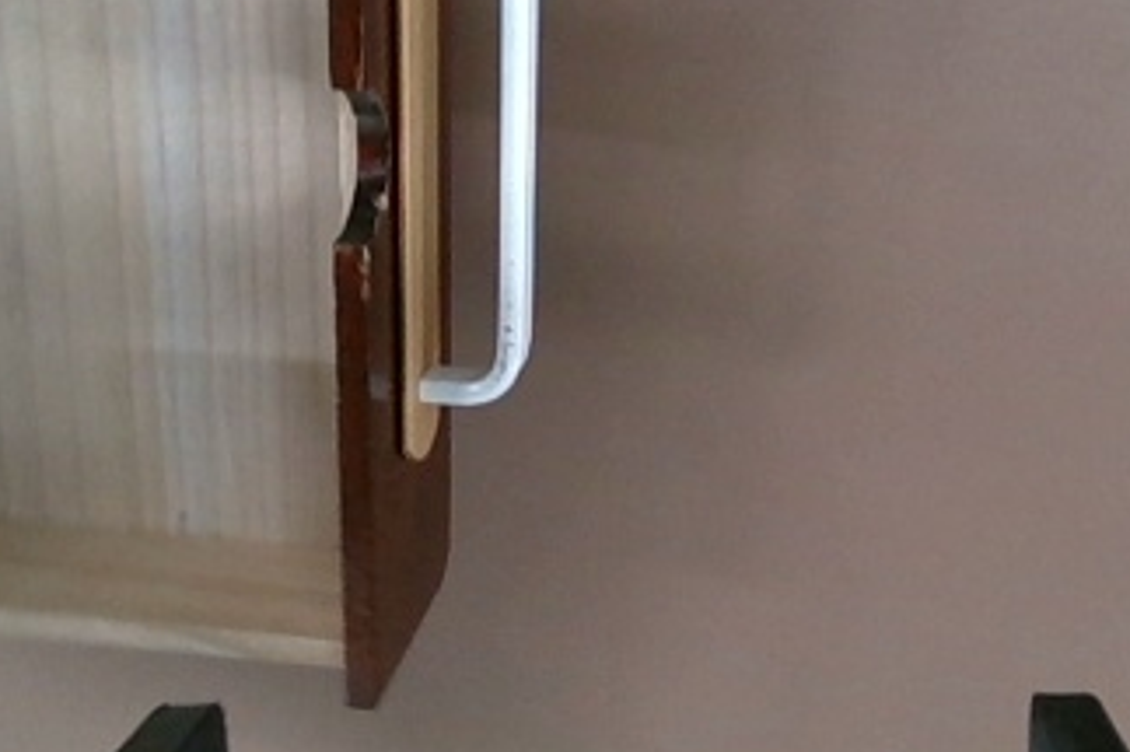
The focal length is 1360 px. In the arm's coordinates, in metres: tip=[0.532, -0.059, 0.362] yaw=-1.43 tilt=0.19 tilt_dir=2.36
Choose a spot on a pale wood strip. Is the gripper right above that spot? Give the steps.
Pale wood strip: at (418, 99)
Where the gripper would land: (830, 90)
Offset right in the image ~ -0.113 m
Offset up in the image ~ 0.020 m
Image right, in the arm's axes = (cos(yaw), sin(yaw)) = (cos(-1.43), sin(-1.43)) = (0.140, -0.990)
Image up, in the arm's axes = (-sin(yaw), cos(yaw)) = (0.990, 0.140)
Move = offset right * image right + offset up * image up = -0.113 * (0.140, -0.990) + 0.020 * (0.990, 0.140) = (0.004, 0.115) m
Target = tip + move = (0.532, -0.059) + (0.004, 0.115) = (0.536, 0.056) m
Length of the move = sqrt(0.004**2 + 0.115**2) = 0.115 m
Lined up (within 0.02 m)? 0.115 >= 0.02, so no
